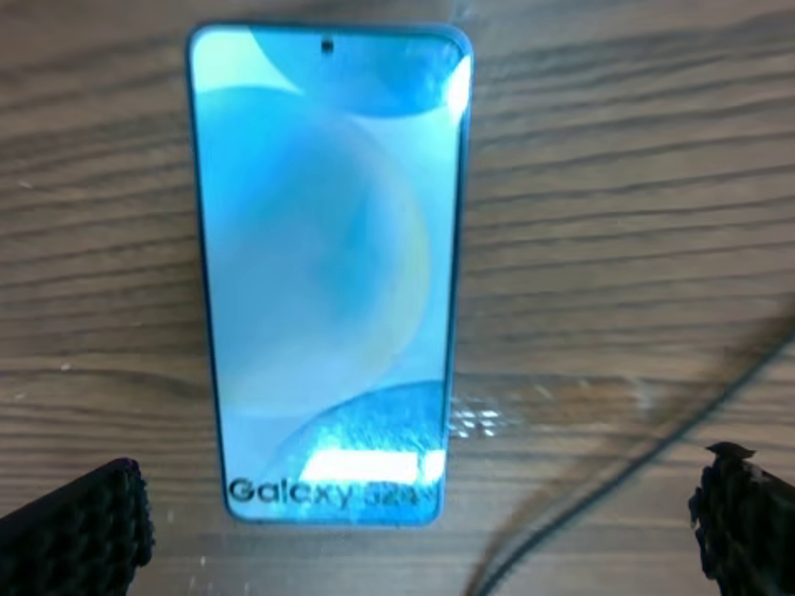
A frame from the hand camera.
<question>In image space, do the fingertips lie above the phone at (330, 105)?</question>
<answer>No.</answer>
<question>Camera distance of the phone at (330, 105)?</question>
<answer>Around 5.7 in.</answer>
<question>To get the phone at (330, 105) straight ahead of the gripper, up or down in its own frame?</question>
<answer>Up.</answer>
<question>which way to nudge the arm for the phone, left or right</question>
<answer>Left.</answer>
